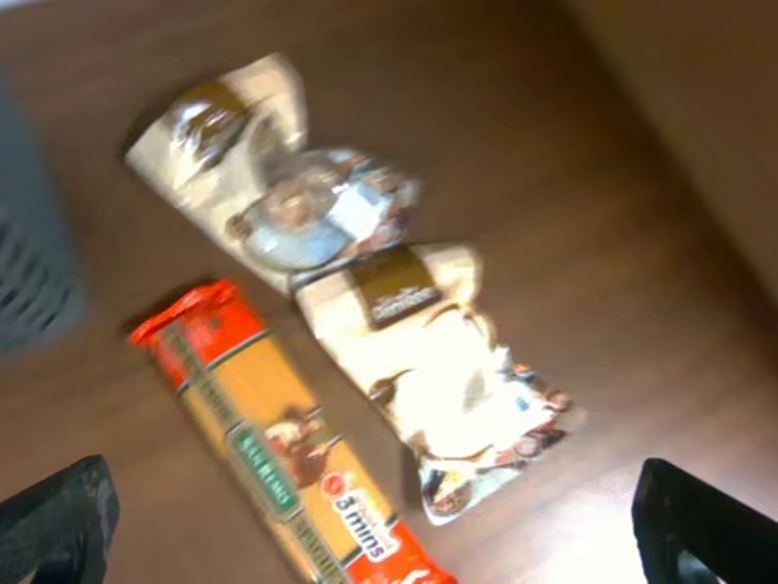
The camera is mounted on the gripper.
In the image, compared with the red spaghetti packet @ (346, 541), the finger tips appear higher.
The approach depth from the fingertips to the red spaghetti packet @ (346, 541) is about 21 centimeters.
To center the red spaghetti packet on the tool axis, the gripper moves 2 centimeters to the left and 26 centimeters down.
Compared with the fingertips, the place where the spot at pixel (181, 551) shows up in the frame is lower.
